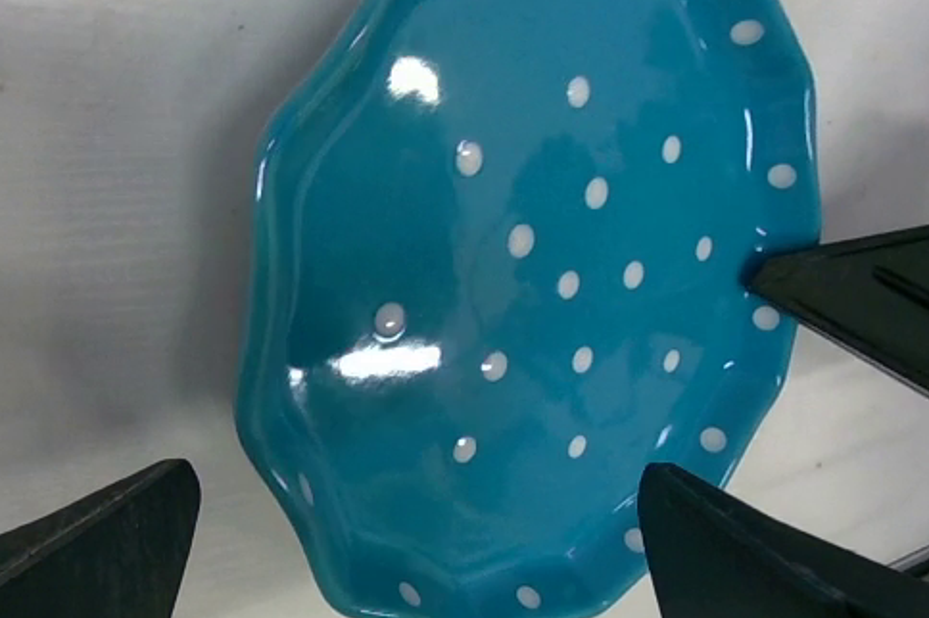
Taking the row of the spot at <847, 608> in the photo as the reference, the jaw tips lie above it.
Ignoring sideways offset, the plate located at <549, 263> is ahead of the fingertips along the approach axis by 7.8cm.
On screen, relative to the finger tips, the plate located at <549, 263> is higher.
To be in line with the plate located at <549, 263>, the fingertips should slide 3.4cm right.
